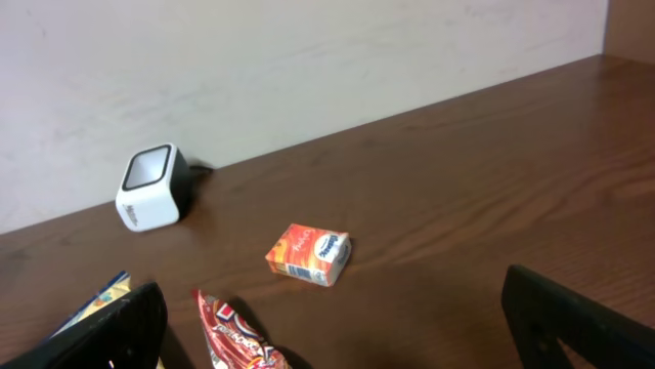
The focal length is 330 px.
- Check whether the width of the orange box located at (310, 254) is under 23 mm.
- No
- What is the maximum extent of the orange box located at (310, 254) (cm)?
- The longest side of the orange box located at (310, 254) is approximately 7.5 cm.
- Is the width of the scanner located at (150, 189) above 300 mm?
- No
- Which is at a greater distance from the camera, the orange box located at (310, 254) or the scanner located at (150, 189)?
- Seen from the camera, of the orange box located at (310, 254) and the scanner located at (150, 189) the further one is the scanner.
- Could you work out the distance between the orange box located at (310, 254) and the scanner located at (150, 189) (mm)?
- The real-world distance between the orange box located at (310, 254) and the scanner located at (150, 189) is approximately 283 mm.
